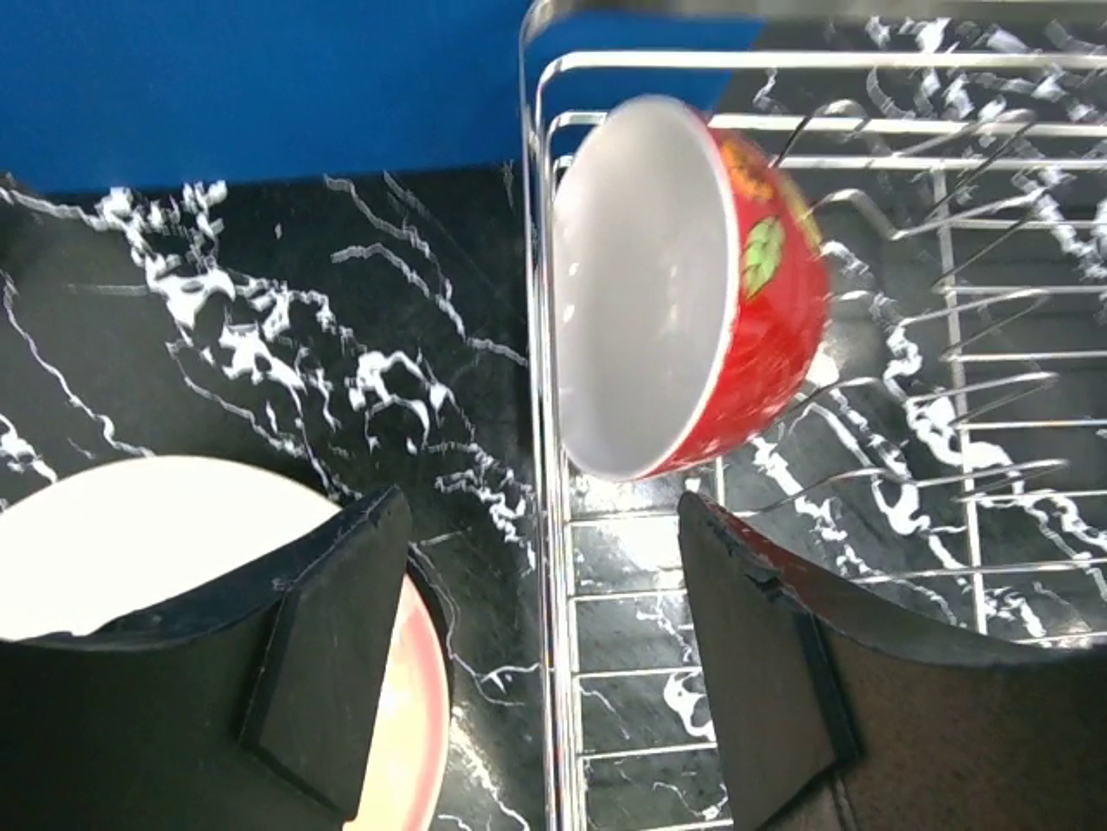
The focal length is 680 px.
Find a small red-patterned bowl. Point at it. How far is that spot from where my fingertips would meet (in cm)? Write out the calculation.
Where the fingertips would meet: at (547, 509), depth ≈ 14.9 cm
Small red-patterned bowl: at (689, 276), depth ≈ 17.2 cm
Forward = object depth - fingertip depth = 17.2 - 14.9 = 2.3 cm
Right of the fingertips ≈ 3.6 cm
Down from the fingertips ≈ -5.6 cm
Straight-line distance = sqrt(forward^2 + right^2 + down^2) = sqrt(2.3^2 + 3.6^2 + (-5.6)^2) = 7.0 cm
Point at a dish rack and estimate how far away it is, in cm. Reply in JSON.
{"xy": [931, 466], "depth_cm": 31.0}
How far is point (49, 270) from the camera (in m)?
0.276
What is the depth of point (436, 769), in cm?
26.6
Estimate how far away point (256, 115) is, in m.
0.238
